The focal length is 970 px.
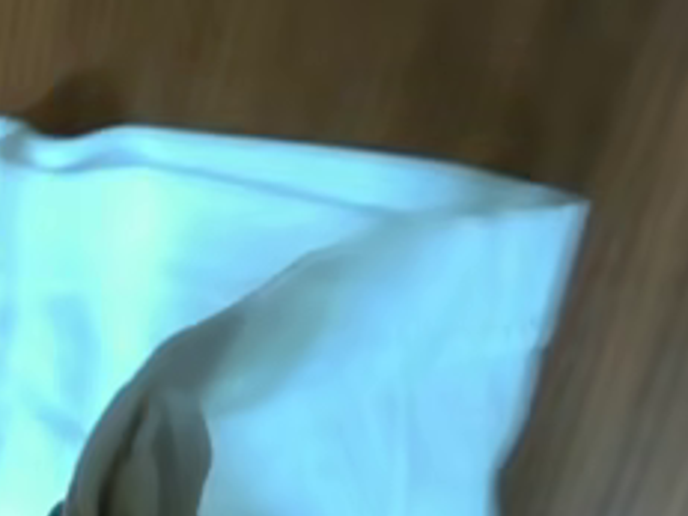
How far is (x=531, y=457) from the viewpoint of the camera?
0.196 m

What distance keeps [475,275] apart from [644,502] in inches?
2.01

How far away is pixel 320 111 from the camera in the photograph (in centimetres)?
19.0

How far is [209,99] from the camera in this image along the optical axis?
194 millimetres

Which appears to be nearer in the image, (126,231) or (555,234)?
(555,234)

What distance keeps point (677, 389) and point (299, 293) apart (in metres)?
0.068

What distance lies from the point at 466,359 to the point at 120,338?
2.87 inches

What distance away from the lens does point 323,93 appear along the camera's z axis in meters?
0.189

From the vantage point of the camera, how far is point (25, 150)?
0.206m

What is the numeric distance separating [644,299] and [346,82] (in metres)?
0.065

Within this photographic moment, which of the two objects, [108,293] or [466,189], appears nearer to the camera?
[466,189]

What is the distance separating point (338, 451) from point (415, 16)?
86 mm

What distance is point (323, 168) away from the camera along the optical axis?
0.192 meters

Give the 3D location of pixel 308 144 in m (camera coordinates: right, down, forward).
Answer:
(-0.007, -0.022, 0.192)

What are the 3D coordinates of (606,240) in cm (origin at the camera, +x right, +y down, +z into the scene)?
(4.5, -0.4, 18.4)

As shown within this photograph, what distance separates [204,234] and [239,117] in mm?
25

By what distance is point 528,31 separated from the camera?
0.585 ft

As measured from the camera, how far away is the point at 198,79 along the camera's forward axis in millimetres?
194

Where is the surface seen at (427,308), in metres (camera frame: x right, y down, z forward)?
(0.015, 0.009, 0.190)

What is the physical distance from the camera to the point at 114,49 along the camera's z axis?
0.197 m
